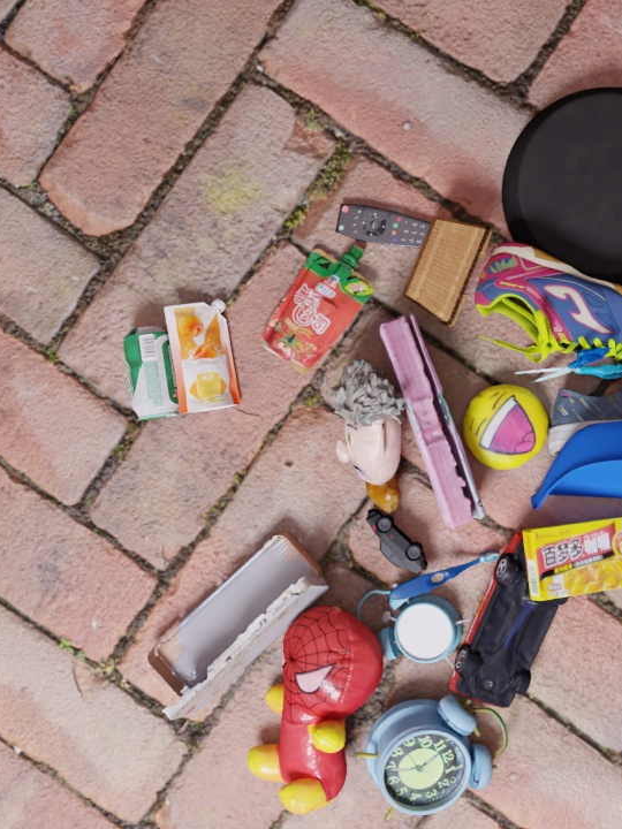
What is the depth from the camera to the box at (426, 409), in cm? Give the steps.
Edge pixels: (396, 318), (467, 523)
Actual span across the line of sight ≈ 23.5 cm
Apparent span = √((467 - 396)² + (523 - 318)²) = 217 px
Focal length ≈ 1060 px
Depth = focal length · actual span / apparent span = 1060 · 23.5 / 217 = 114.8 cm
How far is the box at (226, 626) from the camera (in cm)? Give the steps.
Edge pixels: (163, 709), (319, 568)
Actual span across the line of sight ≈ 23.2 cm
Apparent span = √((319 - 163)² + (709 - 568)²) = 210 px
Depth = focal length · actual span / apparent span = 1060 · 23.2 / 210 = 117.1 cm
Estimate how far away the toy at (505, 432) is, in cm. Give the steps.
Edge pixels: (505, 384), (505, 470)
Actual span across the line of sight ≈ 9.4 cm
Apparent span = 470 - 384 = 86 px
Depth = focal length · actual span / apparent span = 1060 · 9.4 / 86 = 115.9 cm
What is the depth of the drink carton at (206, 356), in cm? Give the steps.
Edge pixels: (194, 302), (211, 411)
Actual span across the line of sight ≈ 12.3 cm
Apparent span = √((211 - 194)² + (411 - 302)²) = 110 px
Depth = focal length · actual span / apparent span = 1060 · 12.3 / 110 = 118.5 cm
